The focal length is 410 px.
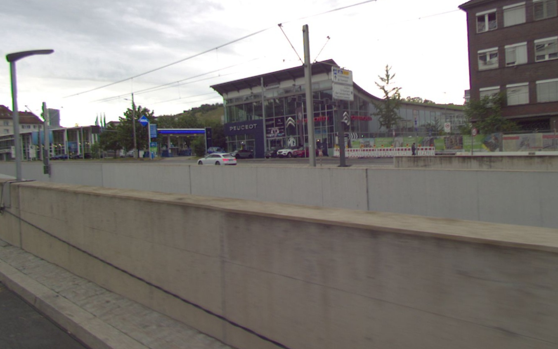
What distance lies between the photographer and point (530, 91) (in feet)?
123

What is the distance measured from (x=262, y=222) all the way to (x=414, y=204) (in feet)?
22.3

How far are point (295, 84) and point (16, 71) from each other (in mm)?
52593

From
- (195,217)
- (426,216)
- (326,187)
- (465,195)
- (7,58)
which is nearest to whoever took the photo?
(7,58)

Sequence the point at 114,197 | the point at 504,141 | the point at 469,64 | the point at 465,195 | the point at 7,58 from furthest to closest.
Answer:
the point at 469,64 → the point at 504,141 → the point at 114,197 → the point at 465,195 → the point at 7,58

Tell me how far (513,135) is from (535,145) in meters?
2.06

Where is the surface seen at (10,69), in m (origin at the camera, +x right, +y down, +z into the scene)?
(-4.33, -1.67, 7.00)

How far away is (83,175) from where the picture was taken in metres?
30.1

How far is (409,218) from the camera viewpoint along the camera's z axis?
12.1 meters

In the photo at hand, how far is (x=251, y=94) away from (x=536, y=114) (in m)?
40.1

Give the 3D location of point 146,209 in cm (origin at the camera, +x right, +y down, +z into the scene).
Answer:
(-733, 185, 2375)

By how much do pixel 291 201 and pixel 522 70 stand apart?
3389 cm

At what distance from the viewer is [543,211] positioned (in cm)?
946

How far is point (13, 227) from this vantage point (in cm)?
712

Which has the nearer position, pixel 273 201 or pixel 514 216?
pixel 514 216

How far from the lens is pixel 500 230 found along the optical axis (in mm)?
10228

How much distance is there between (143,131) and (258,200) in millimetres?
69188

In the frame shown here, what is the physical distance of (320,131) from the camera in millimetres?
55542

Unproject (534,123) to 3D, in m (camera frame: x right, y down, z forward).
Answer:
(26.57, -5.10, 40.52)

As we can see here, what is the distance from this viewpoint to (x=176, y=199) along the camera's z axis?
21479 millimetres

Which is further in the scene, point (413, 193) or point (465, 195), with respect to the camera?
point (413, 193)

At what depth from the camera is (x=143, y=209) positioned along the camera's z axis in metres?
24.0

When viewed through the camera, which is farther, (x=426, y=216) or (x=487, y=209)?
(x=426, y=216)
